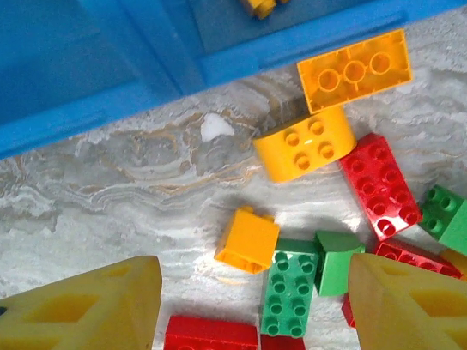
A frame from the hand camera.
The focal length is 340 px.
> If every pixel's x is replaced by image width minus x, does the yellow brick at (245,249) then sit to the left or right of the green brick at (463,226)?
right
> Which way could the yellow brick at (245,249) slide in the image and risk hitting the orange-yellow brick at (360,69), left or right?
right
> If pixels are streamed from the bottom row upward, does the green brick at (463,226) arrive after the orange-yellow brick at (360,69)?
no
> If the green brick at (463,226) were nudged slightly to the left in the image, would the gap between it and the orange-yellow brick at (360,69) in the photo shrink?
yes
